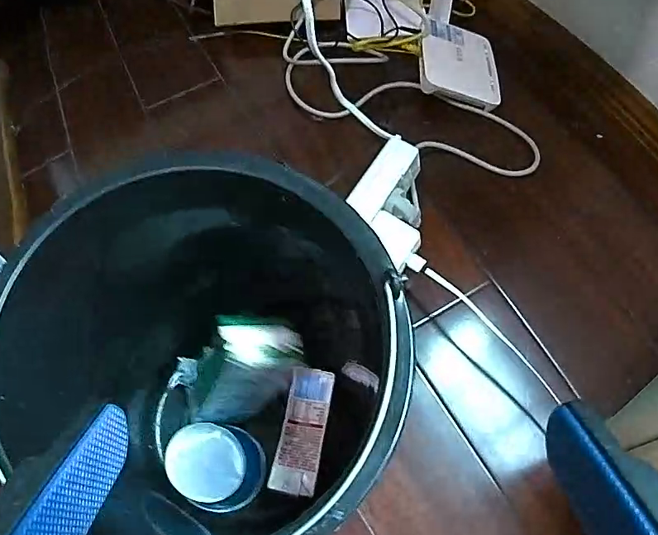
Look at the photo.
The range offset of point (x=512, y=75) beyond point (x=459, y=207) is 10.8 cm.
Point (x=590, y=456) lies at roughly 8.3 cm from the camera.
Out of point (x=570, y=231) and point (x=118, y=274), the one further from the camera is point (x=570, y=231).
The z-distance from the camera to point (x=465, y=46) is 65.2 cm.
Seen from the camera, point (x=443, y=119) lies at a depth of 62.7 cm.
